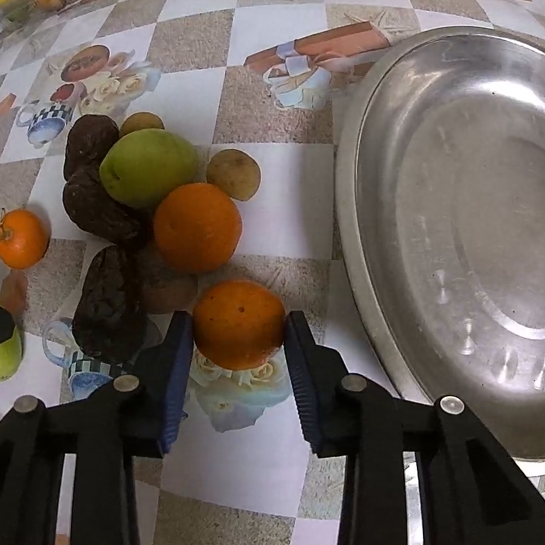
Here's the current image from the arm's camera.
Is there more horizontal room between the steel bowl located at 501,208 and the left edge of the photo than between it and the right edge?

yes

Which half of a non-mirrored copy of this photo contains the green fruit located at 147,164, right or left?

left

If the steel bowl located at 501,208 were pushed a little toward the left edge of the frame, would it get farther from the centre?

no

